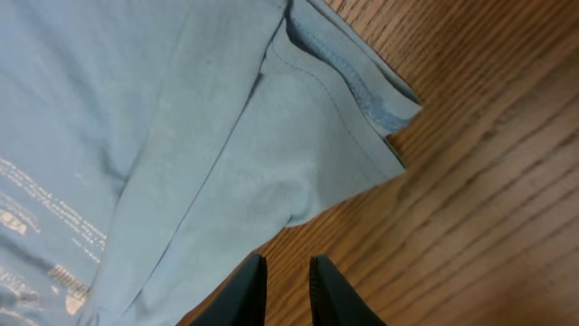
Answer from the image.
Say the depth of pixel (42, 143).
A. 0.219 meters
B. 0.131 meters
A.
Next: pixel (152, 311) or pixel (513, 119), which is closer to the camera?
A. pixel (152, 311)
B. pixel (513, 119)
B.
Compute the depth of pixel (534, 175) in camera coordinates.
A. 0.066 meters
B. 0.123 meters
B.
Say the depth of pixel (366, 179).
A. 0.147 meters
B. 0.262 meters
A.
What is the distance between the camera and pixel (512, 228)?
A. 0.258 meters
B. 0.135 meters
B.
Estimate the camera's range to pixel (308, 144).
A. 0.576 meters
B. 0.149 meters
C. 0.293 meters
B.
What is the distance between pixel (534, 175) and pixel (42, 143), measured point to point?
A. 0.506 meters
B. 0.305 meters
B.
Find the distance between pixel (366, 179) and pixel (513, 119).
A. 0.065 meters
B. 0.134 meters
A.
